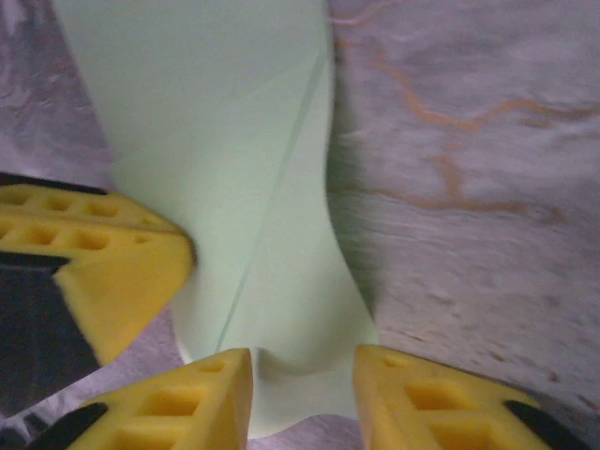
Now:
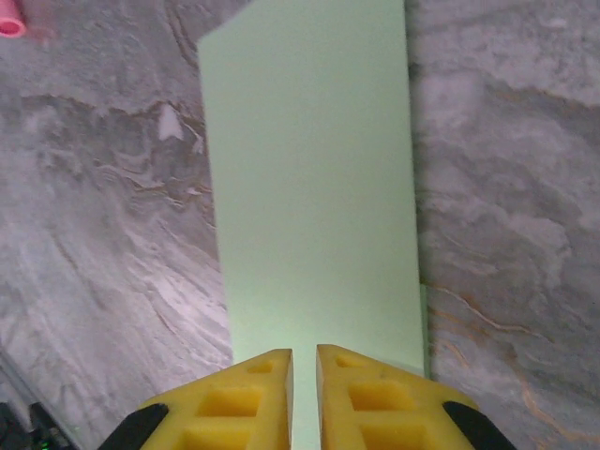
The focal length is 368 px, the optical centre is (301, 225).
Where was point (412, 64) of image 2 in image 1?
out of view
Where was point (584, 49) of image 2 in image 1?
out of view
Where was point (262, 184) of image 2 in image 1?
[100, 17]
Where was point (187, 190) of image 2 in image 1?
[49, 80]
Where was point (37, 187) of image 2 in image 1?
out of view
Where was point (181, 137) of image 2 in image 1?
[24, 16]
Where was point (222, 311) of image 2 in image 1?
hidden
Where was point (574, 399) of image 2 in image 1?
[465, 69]
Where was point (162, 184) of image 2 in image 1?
[31, 90]
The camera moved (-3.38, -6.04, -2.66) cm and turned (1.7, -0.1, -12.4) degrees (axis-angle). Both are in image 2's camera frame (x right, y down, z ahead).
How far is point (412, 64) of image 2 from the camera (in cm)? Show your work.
Match in image 1: out of view, so can't triangulate
Depth: about 10.2 cm
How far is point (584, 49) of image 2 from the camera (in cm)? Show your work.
Match in image 1: out of view, so can't triangulate
Depth: about 7.8 cm
